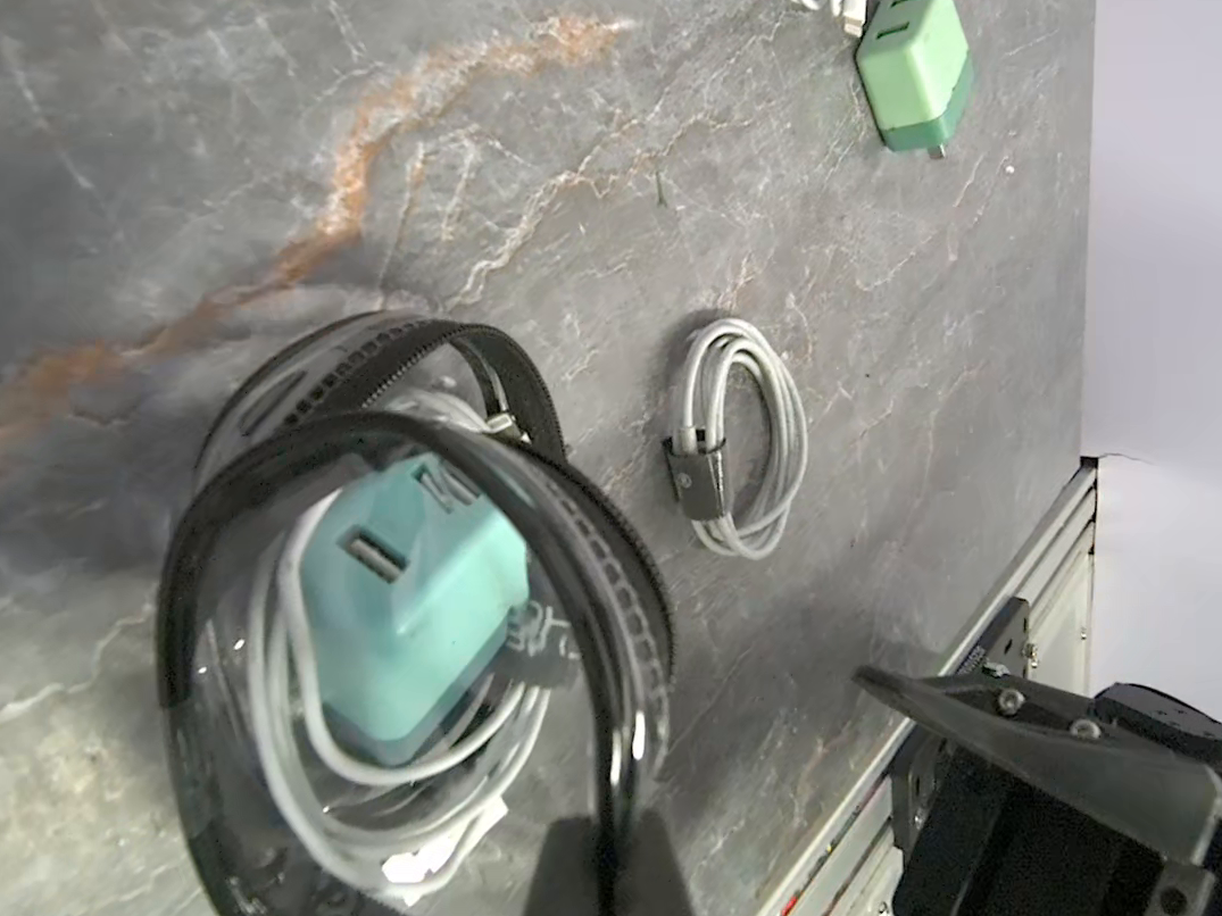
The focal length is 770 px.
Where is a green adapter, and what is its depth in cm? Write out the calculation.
Location: (914, 51)
Edges: (864, 85), (968, 53)
Span in the image = √((968 − 864)² + (85 − 53)²) = 109 px
True span ≈ 4.4 cm
Distance = focal length × true span / span in the image = 770 × 4.4 / 109 = 31.1 cm
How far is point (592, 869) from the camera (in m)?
0.081
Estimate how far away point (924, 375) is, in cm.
37.7
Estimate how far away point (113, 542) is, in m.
0.132
